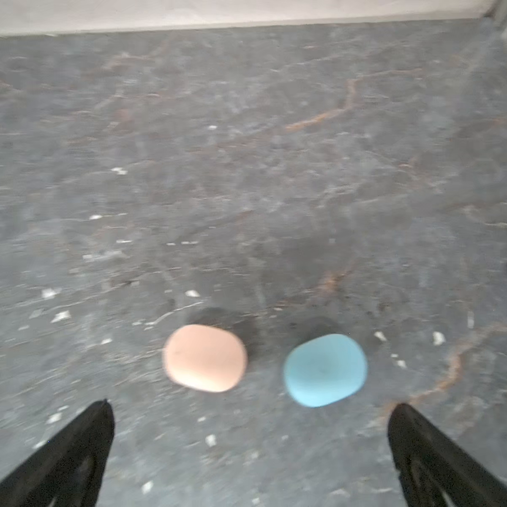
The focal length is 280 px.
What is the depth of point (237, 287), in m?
0.249
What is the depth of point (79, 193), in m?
0.287
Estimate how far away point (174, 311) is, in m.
0.243
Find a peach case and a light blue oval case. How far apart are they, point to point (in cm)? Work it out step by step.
Peach case: pixel (205, 358), depth ~ 20.5 cm
Light blue oval case: pixel (324, 370), depth ~ 20.5 cm
Offset across the image ~ 8.6 cm
Depth offset = 20.5 - 20.5 = 0.0 cm
Straight-line distance = sqrt(offset across the image**2 + depth offset**2) = sqrt(8.6**2 + 0.0**2) = 8.6 cm
